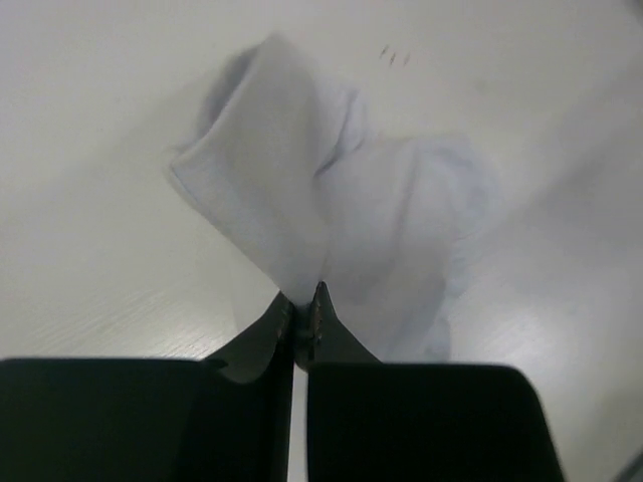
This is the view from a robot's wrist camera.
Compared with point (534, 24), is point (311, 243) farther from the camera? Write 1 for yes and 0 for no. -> 0
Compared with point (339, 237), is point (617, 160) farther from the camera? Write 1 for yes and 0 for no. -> 1
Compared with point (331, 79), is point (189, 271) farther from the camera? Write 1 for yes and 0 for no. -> 0
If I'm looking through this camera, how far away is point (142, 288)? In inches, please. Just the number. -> 11.6
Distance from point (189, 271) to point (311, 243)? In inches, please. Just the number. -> 3.8
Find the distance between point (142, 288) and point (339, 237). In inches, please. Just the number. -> 6.1
